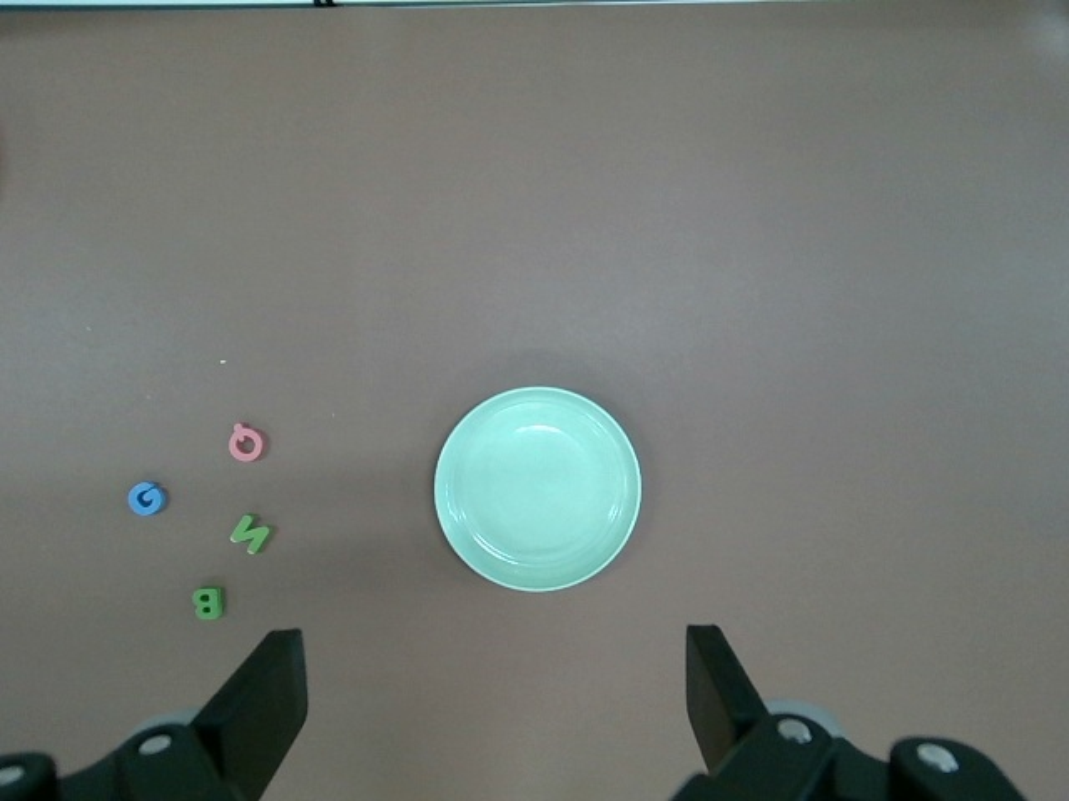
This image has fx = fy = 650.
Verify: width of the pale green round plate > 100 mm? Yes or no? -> Yes.
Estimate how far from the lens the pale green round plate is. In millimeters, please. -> 642
